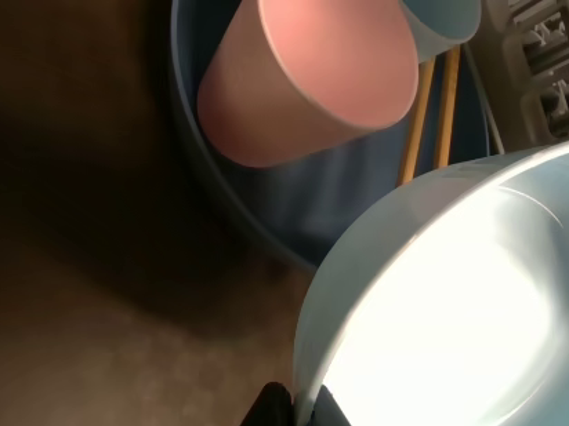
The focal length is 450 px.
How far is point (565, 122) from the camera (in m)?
0.280
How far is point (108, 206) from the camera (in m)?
0.194
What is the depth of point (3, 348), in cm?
16.5
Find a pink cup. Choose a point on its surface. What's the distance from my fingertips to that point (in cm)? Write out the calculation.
Where the fingertips would meet: at (286, 407), depth: about 9.5 cm
Pink cup: at (310, 82), depth: about 15.2 cm
Forward = object depth - fingertip depth = 15.2 - 9.5 = 5.7 cm
Right of the fingertips: about 0.8 cm
Down from the fingertips: about -9.1 cm
Straight-line distance = sqrt(forward^2 + right^2 + down^2) = sqrt(5.7^2 + 0.8^2 + (-9.1)^2) = 10.8 cm
